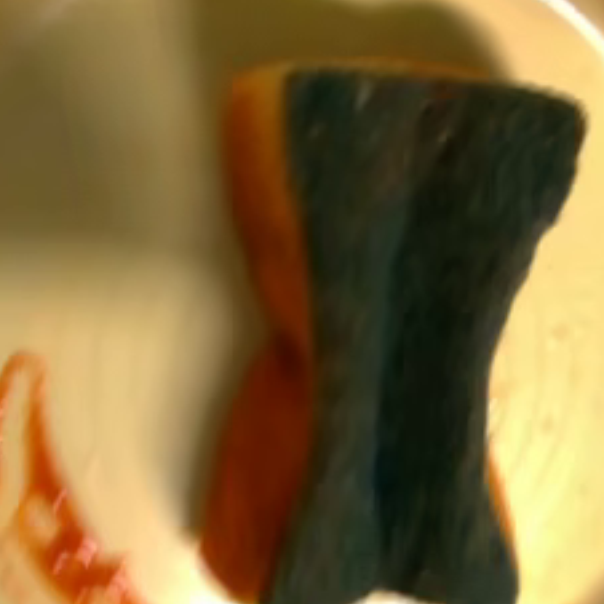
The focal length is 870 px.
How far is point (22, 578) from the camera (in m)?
0.159
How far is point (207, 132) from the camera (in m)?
0.150
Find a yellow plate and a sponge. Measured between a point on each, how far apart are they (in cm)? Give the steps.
Yellow plate: at (4, 231), depth ≈ 14.6 cm
Sponge: at (402, 164), depth ≈ 12.7 cm
Offset across the image ≈ 6.4 cm
Depth offset = 14.6 - 12.7 = 1.9 cm
Straight-line distance = √(offset across the image² + depth offset²) = √(6.4² + 1.9²) = 6.7 cm
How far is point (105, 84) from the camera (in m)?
0.145
